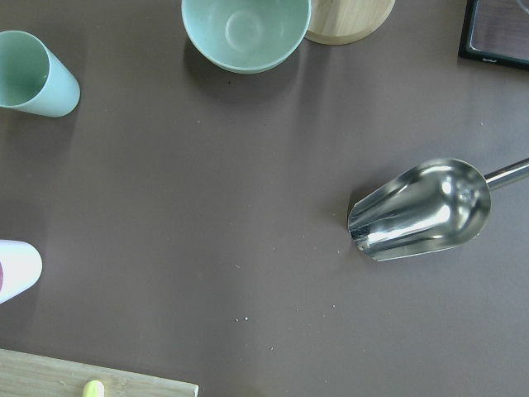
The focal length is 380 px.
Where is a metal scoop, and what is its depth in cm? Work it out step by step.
Position in the image: (432, 208)
Edges: (432, 161), (448, 248)
Span in pixels = √((448 - 432)² + (248 - 161)²) = 88 px
Physical span ≈ 9.6 cm
Depth = focal length × physical span / span in pixels = 380 × 9.6 / 88 = 41.5 cm
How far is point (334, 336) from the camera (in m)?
0.439
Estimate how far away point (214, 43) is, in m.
0.430
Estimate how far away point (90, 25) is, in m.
0.453
